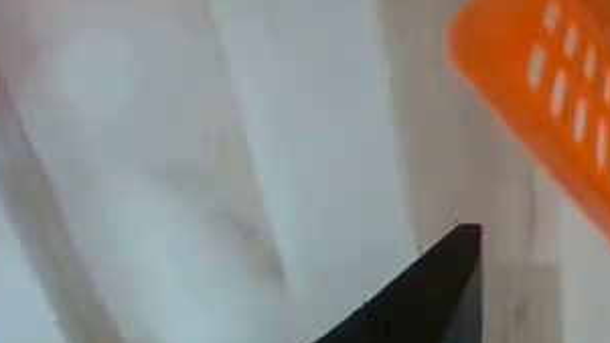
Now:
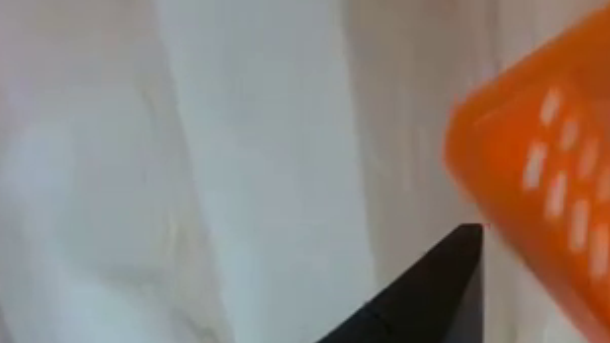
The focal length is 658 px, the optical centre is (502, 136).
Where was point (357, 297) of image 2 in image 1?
[387, 190]
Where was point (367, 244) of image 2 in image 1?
[393, 133]
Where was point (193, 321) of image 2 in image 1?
[236, 218]
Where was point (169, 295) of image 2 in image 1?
[213, 194]
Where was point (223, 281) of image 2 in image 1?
[262, 178]
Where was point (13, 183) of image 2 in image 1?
[65, 91]
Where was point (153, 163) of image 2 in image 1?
[193, 67]
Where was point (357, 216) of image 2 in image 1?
[385, 112]
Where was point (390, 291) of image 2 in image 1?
on the gripper
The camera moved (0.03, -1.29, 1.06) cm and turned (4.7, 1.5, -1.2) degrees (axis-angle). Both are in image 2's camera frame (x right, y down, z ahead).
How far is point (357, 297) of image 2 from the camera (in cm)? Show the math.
In image 1: (387, 190)
Lens distortion: small
Without the rotation = (387, 190) rotated by (-4.7, -1.5, 1.2) degrees = (366, 243)
Shift in y = 243 - 297 = -54 px
Pixels from centre = 243 - 136 = 107 px
Depth = (focal length * move down - pixels from centre * move ahead) / shift = (658 * (-1.29) - 107 * 1.06) / (-54) = (-848.82 - 113.42) / (-54) = -962.24 / (-54) = 17.8 cm
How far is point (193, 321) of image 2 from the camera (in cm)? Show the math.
In image 1: (236, 218)
Lens distortion: small
Without the rotation = (236, 218) rotated by (-4.7, -1.5, 1.2) degrees = (210, 269)
Shift in y = 269 - 321 = -52 px
Pixels from centre = 269 - 136 = 133 px
Depth = (focal length * move down - pixels from centre * move ahead) / shift = (658 * (-1.29) - 133 * 1.06) / (-52) = (-848.82 - 140.98) / (-52) = -989.8 / (-52) = 19.0 cm
